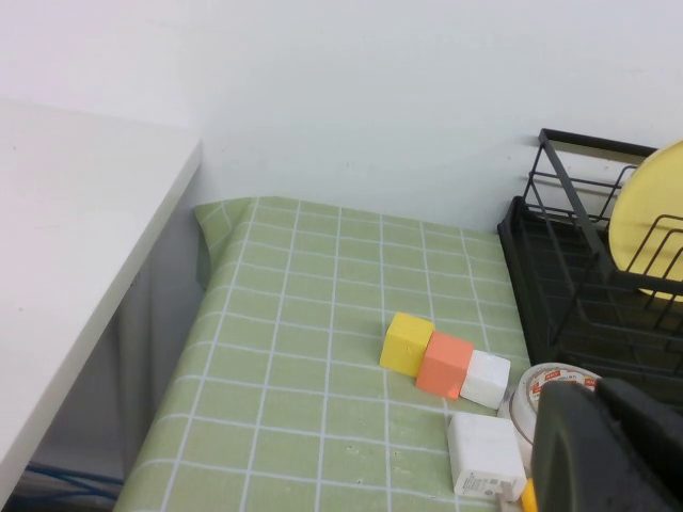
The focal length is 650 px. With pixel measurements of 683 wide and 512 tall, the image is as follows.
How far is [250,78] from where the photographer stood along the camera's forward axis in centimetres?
71.5

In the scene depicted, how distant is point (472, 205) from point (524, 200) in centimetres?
6.1

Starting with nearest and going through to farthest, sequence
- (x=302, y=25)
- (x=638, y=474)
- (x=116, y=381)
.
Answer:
(x=638, y=474) < (x=302, y=25) < (x=116, y=381)

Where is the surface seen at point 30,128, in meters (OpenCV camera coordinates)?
(-0.339, -0.157, 0.720)

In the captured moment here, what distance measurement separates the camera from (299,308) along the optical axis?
596 mm

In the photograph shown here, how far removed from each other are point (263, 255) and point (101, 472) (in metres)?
0.68

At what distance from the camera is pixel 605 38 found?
66.7 centimetres

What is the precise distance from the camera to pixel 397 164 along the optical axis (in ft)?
2.49

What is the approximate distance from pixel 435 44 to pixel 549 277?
27.3 centimetres

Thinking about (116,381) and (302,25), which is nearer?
(302,25)

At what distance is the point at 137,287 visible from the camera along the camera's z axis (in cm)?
85.0

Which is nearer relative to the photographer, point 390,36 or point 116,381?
point 390,36

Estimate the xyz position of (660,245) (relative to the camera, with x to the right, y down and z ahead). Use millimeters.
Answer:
(333, -25, 675)

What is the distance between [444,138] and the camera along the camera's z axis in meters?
0.74

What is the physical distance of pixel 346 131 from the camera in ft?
2.43

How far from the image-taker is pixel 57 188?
2.049ft

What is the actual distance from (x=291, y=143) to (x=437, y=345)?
1.102 feet

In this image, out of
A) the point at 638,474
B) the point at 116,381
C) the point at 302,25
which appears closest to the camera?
the point at 638,474

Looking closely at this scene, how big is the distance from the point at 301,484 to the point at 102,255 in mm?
261

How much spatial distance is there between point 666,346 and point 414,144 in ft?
1.10

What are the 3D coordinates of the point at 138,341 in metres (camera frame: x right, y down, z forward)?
(-0.279, 0.100, 0.908)

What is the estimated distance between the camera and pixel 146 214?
61.5cm
